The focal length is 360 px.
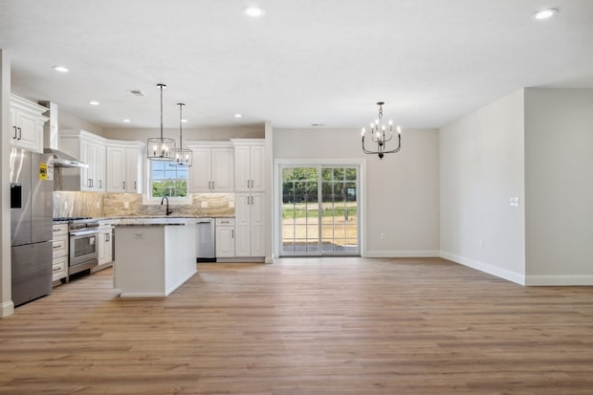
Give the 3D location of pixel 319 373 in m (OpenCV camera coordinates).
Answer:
(0.16, 1.21, 2.45)

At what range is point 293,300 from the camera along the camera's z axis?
4.31 m

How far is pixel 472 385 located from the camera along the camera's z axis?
89.6 inches

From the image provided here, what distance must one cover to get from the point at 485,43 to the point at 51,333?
5.05 m

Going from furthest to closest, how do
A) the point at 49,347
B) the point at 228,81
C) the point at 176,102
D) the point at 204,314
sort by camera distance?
the point at 176,102
the point at 228,81
the point at 204,314
the point at 49,347

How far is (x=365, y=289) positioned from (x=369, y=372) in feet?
7.97

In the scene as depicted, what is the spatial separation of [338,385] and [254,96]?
4274 mm

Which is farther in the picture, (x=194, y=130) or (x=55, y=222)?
(x=194, y=130)

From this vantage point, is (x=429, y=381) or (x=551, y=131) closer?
(x=429, y=381)

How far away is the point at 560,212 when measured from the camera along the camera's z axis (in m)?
5.09

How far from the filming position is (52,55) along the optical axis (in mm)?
3903

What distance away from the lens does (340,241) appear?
8.01 metres

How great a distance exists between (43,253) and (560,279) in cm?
696

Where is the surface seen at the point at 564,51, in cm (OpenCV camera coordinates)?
(289, -158, 386)

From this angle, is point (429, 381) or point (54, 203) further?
point (54, 203)

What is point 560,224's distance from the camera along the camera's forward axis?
5082 millimetres

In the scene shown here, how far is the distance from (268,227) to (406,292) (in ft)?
10.8

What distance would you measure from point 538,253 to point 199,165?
623 centimetres

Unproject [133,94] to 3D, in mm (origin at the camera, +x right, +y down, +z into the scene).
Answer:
(-2430, -1537, 5293)

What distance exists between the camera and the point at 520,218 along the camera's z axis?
5.14 m

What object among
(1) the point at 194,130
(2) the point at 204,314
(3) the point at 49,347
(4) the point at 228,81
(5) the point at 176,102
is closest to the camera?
(3) the point at 49,347

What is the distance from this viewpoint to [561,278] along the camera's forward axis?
5.07m

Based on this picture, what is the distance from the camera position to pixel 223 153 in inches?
299
